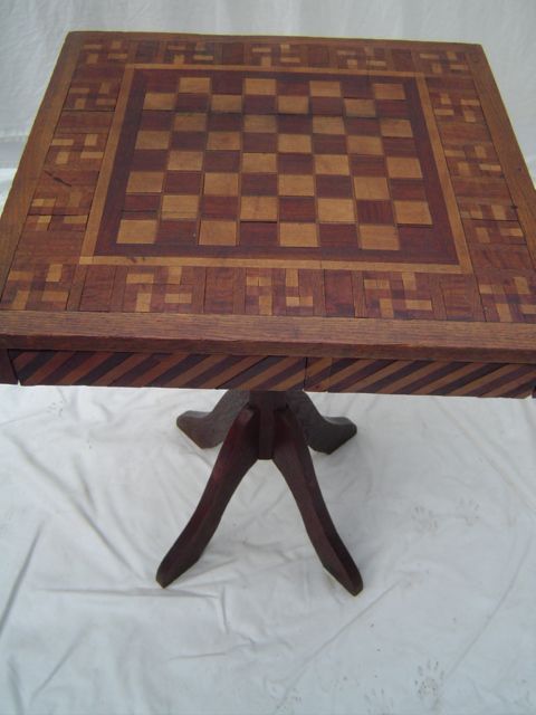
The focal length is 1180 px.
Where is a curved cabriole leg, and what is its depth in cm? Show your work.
Pixel: (310, 499)
Endpoints: (277, 410), (353, 593)
Size in the image = sqrt((353 - 277)**2 + (593 - 410)**2) = 198 px
Real size ~ 30.0 cm
Depth = focal length * real size / size in the image = 1180 * 30.0 / 198 = 178.8 cm
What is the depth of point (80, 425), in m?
2.052
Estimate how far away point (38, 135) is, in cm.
164.1
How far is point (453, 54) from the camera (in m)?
1.840
